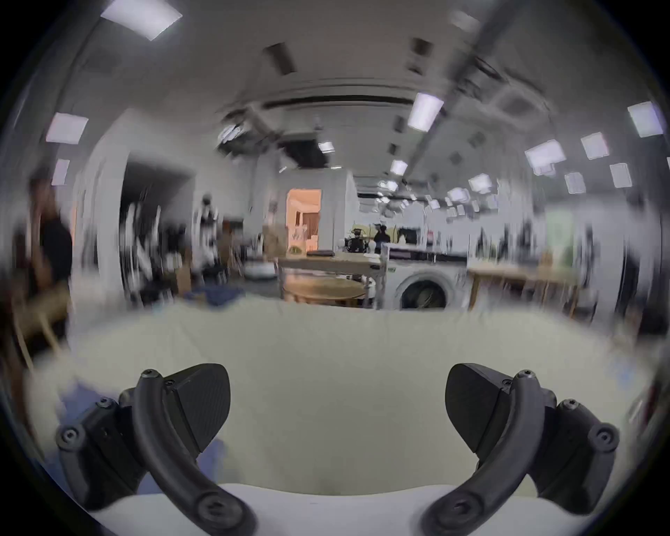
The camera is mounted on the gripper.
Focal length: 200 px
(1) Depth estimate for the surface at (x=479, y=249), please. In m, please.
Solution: Estimated at 5.302 m.
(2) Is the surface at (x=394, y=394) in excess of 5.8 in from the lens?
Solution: Yes.
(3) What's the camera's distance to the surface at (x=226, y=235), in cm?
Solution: Approximately 451.2 cm.
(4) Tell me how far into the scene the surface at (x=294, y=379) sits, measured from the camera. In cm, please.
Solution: The surface at (x=294, y=379) sits about 40.2 cm away.
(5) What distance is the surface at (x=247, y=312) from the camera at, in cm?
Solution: Its depth is about 76.1 cm.
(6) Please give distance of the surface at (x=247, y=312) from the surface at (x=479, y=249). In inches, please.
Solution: They're about 267.9 in apart.
